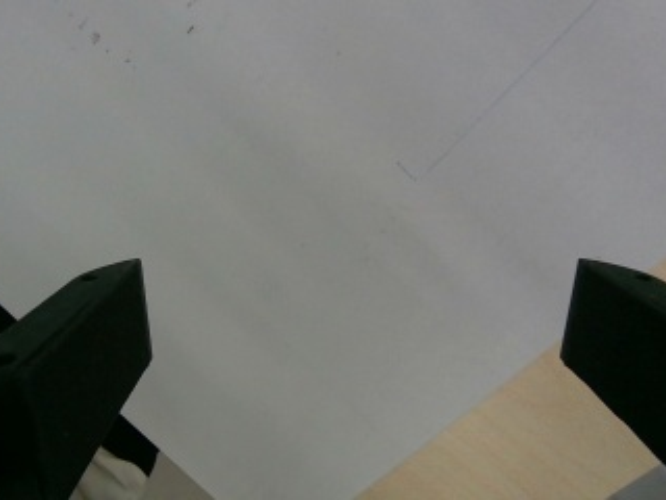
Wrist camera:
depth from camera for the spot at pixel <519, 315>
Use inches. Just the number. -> 12.5
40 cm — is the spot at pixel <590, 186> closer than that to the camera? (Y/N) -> Y
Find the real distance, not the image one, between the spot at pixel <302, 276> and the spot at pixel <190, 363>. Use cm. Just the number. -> 11.3
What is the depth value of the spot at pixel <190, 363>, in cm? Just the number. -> 34.0
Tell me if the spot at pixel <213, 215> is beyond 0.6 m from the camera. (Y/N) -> N
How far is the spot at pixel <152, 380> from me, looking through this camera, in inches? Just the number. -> 13.6
